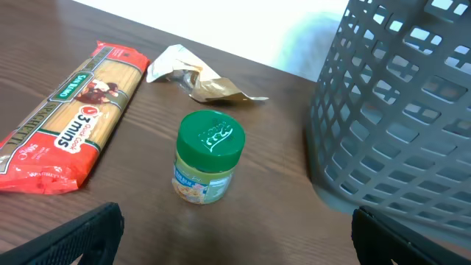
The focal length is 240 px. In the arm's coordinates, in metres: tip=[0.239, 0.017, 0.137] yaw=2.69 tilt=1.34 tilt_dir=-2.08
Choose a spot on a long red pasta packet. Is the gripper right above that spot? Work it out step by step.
Long red pasta packet: at (51, 148)
Going straight down, the gripper lands: below the image
Gap right in the image: about -0.156 m
Gap up in the image: about 0.116 m
Image right, in the arm's axes = (cos(yaw), sin(yaw)) = (cos(2.69), sin(2.69)) = (-0.900, 0.436)
Image up, in the arm's axes = (-sin(yaw), cos(yaw)) = (-0.436, -0.900)
Move = gap right * image right + gap up * image up = -0.156 * (-0.900, 0.436) + 0.116 * (-0.436, -0.900) = (0.090, -0.172) m
Goal = tip + move = (0.239, 0.017) + (0.090, -0.172) = (0.329, -0.155) m
Distance to move = sqrt(0.090^2 + (-0.172)^2) = 0.194 m
Lined up (within 0.02 m)? 0.194 >= 0.02, so no
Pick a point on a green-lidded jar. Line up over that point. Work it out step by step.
Green-lidded jar: at (211, 135)
Going straight down, the gripper lands: below the image
Gap right in the image: about -0.008 m
Gap up in the image: about 0.122 m
Image right, in the arm's axes = (cos(yaw), sin(yaw)) = (cos(2.69), sin(2.69)) = (-0.900, 0.436)
Image up, in the arm's axes = (-sin(yaw), cos(yaw)) = (-0.436, -0.900)
Move = gap right * image right + gap up * image up = -0.008 * (-0.900, 0.436) + 0.122 * (-0.436, -0.900) = (-0.046, -0.113) m
Goal = tip + move = (0.239, 0.017) + (-0.046, -0.113) = (0.193, -0.096) m
Distance to move = sqrt((-0.046)^2 + (-0.113)^2) = 0.122 m
Lined up already (within 0.02 m)? 0.122 >= 0.02, so no
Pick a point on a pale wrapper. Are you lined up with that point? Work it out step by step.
Pale wrapper: at (177, 65)
Going straight down, the gripper lands: below the image
Gap right in the image: about -0.077 m
Gap up in the image: about 0.334 m
Image right, in the arm's axes = (cos(yaw), sin(yaw)) = (cos(2.69), sin(2.69)) = (-0.900, 0.436)
Image up, in the arm's axes = (-sin(yaw), cos(yaw)) = (-0.436, -0.900)
Move = gap right * image right + gap up * image up = -0.077 * (-0.900, 0.436) + 0.334 * (-0.436, -0.900) = (-0.076, -0.334) m
Goal = tip + move = (0.239, 0.017) + (-0.076, -0.334) = (0.163, -0.317) m
Distance to move = sqrt((-0.076)^2 + (-0.334)^2) = 0.343 m
Lined up (within 0.02 m)? 0.343 >= 0.02, so no
